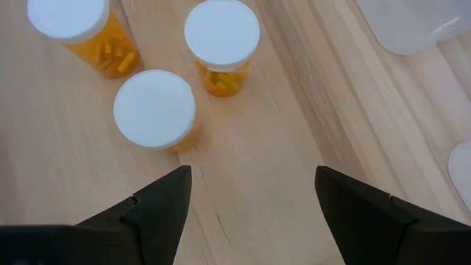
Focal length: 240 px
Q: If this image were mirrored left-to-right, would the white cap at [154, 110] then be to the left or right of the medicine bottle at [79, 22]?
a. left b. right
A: a. left
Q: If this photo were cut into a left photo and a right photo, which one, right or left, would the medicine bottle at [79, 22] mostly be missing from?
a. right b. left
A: a. right
